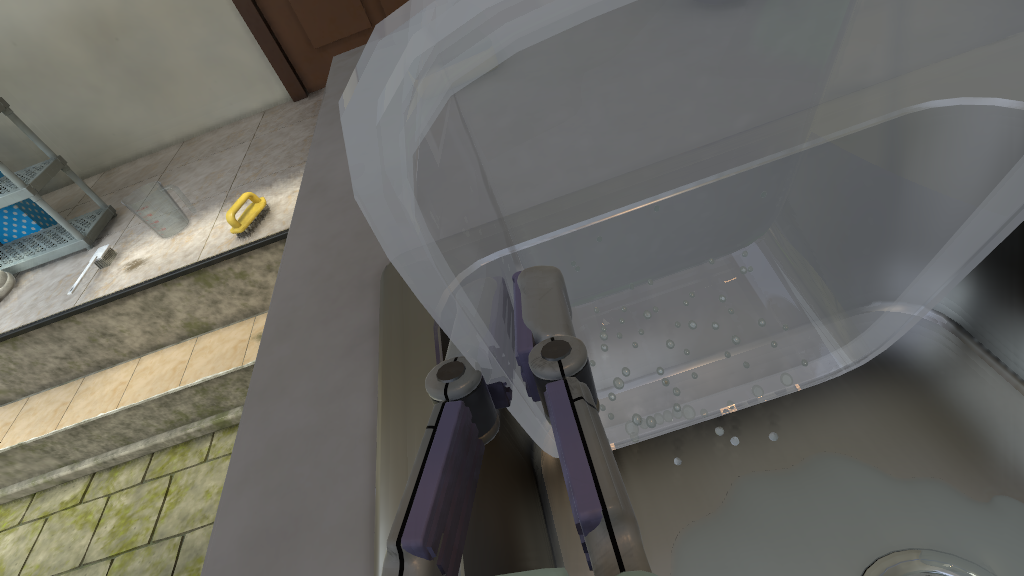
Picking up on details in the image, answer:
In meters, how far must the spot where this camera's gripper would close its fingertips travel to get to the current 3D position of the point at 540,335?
0.020

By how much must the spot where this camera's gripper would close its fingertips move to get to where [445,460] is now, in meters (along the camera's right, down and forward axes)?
(-0.012, 0.019, -0.042)

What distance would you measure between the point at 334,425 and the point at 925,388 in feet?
1.335

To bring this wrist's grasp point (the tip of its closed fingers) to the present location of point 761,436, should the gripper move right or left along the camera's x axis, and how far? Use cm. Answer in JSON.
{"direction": "right", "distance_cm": 18.5}

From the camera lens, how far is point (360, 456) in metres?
0.267

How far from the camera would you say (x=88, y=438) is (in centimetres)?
157.0

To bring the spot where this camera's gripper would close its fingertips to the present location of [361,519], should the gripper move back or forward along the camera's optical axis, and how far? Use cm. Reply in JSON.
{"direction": "forward", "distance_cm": 11.3}

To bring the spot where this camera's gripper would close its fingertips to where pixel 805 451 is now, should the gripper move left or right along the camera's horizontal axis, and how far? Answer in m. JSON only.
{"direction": "right", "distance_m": 0.208}

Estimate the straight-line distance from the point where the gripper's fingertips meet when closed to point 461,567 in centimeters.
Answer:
13.6

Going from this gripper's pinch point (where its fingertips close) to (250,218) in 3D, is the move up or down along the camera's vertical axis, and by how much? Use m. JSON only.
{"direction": "up", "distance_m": 0.212}

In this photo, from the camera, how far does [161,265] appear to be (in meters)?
1.537

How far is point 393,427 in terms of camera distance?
26.9 cm

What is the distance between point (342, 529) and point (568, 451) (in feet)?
0.659

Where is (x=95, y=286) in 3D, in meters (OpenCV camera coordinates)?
(-1.258, -0.005, 1.567)

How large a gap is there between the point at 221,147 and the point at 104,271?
73.2cm

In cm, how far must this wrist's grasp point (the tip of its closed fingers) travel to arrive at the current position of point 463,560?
13.7

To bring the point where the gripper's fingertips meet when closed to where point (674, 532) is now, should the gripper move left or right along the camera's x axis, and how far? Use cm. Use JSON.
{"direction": "right", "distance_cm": 11.1}

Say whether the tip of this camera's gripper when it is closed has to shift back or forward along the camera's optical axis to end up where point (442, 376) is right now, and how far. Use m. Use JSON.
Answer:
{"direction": "back", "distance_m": 0.024}

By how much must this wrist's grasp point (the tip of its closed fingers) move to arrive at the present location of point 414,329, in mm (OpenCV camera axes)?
(-60, 15, 189)

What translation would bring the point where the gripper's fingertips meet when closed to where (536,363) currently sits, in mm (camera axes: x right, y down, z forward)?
(4, 4, -27)
